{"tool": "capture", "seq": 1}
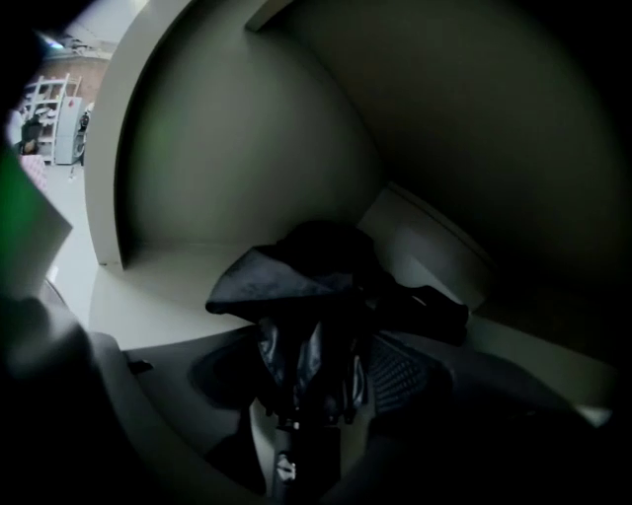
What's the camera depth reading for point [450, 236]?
8.6 inches.
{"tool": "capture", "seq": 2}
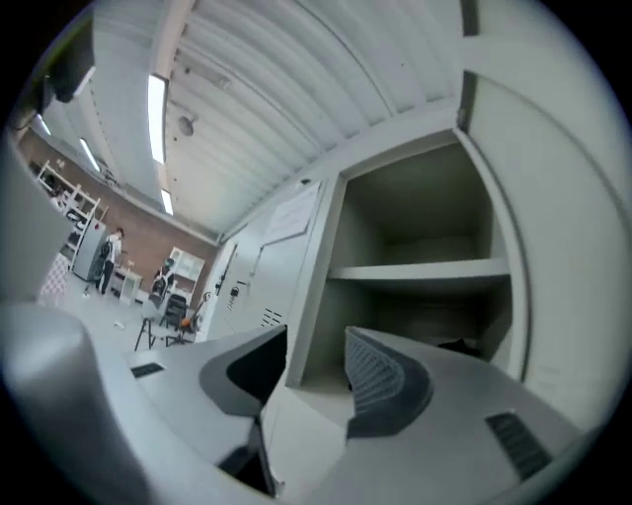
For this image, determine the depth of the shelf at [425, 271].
6.7 inches.
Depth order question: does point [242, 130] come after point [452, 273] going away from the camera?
Yes.
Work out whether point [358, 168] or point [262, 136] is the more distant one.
Point [262, 136].
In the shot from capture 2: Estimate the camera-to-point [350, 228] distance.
13.1 inches.
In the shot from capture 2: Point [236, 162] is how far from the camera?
63.6 inches.
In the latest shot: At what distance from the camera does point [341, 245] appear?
12.1 inches.
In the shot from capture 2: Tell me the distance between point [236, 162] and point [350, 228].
80.0 inches.
